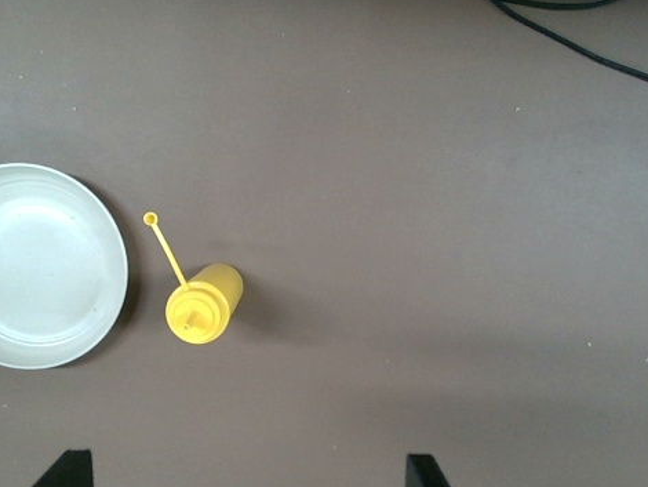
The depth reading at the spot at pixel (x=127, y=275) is 49.6 centimeters.
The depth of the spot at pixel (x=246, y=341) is 53.2 centimeters.
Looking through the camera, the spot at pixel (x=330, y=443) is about 54.6 centimeters away.
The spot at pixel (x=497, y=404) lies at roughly 55.6 centimeters from the camera.
